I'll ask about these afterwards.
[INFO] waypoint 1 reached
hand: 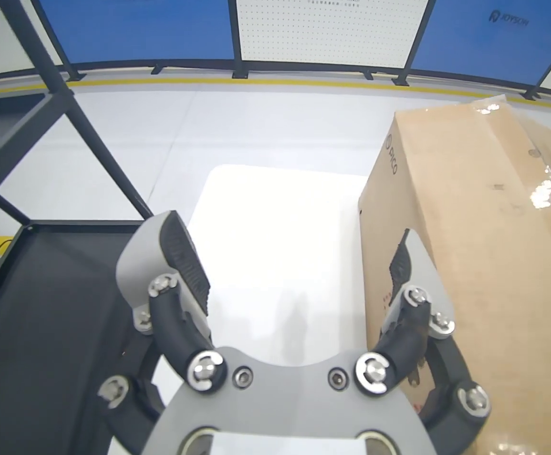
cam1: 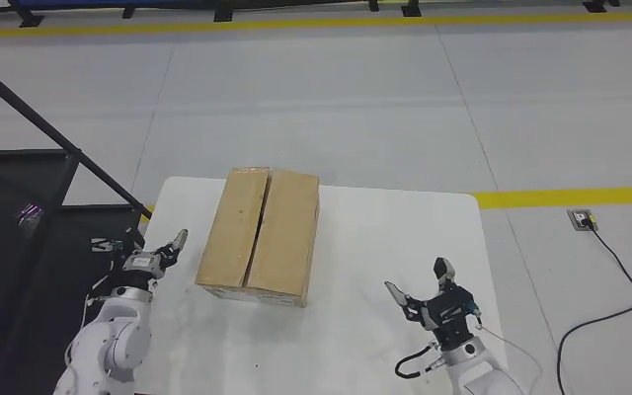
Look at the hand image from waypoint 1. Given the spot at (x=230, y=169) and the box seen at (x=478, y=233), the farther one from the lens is the spot at (x=230, y=169).
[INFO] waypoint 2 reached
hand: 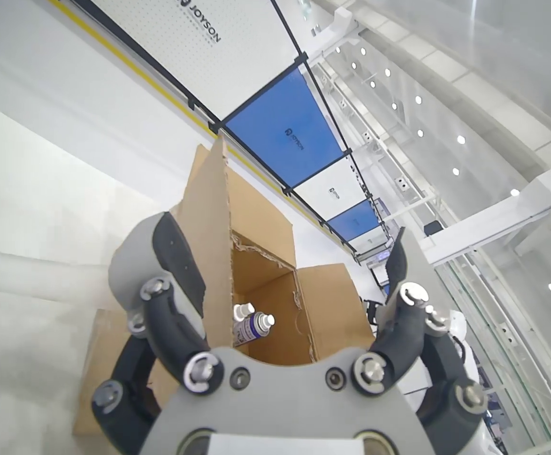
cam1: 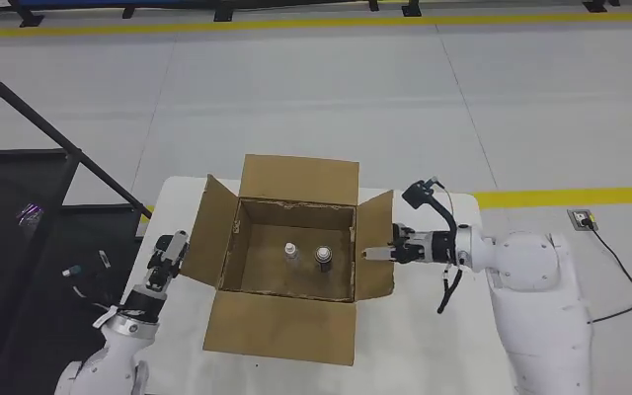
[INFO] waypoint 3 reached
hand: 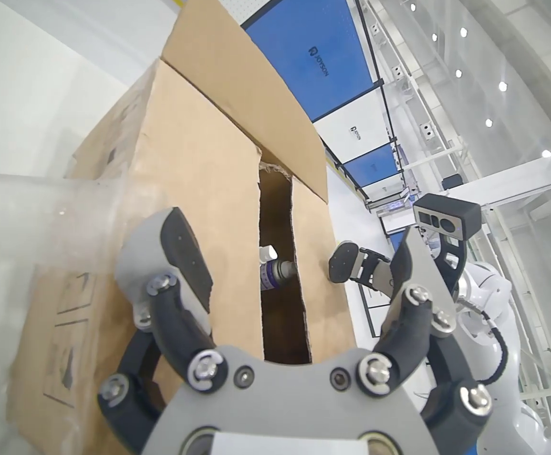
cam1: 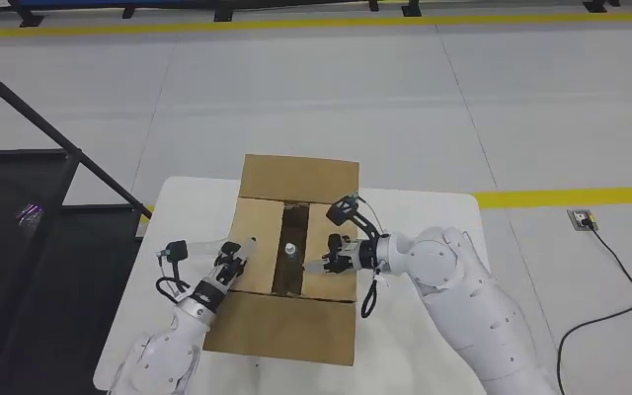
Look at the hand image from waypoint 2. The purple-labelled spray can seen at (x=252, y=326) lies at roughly 42 cm from the camera.
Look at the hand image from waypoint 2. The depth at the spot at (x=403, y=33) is 684 cm.
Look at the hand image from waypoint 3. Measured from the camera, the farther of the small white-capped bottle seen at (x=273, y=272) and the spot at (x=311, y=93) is the spot at (x=311, y=93).
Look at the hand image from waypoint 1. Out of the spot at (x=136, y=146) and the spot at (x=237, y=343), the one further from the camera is the spot at (x=136, y=146).
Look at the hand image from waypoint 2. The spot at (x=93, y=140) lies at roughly 114 cm from the camera.
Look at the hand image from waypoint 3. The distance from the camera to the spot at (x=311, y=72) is 231 cm.
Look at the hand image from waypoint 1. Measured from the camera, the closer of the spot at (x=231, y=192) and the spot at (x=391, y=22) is the spot at (x=231, y=192).
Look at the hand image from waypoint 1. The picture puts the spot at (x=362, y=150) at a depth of 141 cm.
